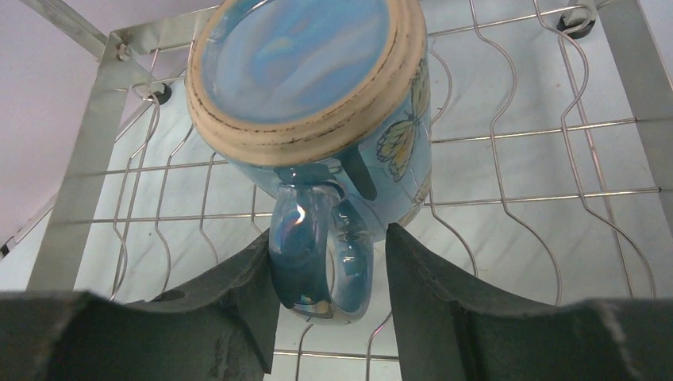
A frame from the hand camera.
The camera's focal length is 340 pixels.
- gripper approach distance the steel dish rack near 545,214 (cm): 5
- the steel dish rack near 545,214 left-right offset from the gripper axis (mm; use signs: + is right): 136
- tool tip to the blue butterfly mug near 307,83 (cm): 7
